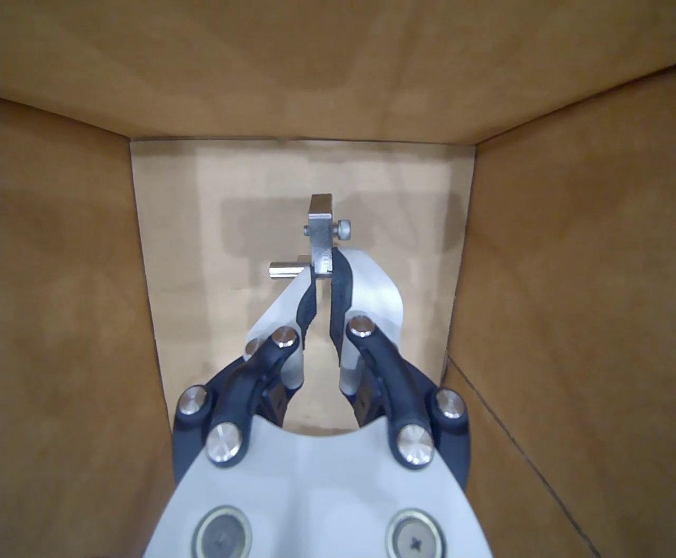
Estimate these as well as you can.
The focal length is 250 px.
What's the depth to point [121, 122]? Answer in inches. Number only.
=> 4.7
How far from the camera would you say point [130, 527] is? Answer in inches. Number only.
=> 5.7
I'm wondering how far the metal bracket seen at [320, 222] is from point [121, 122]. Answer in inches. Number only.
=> 4.4
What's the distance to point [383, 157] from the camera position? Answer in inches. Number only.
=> 5.9
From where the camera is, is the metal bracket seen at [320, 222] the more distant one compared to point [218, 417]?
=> Yes.
